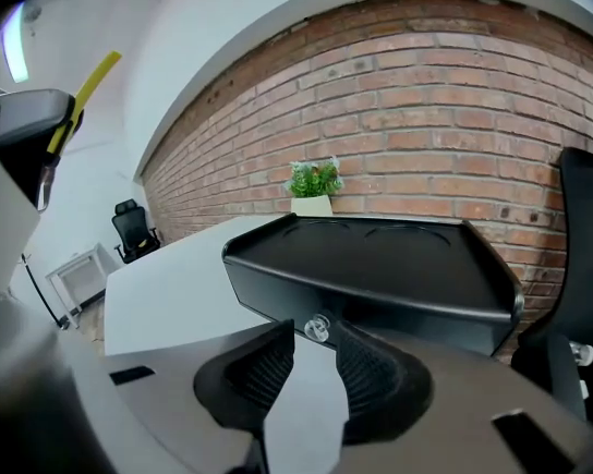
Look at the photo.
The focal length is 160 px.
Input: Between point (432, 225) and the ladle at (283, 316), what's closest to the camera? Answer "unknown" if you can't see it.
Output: unknown
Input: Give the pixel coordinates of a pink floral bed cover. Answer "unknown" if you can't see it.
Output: unknown
Input: I'd like the distance from the camera to the box at (373, 259). Answer "unknown" if you can't see it.
Output: 123 millimeters.
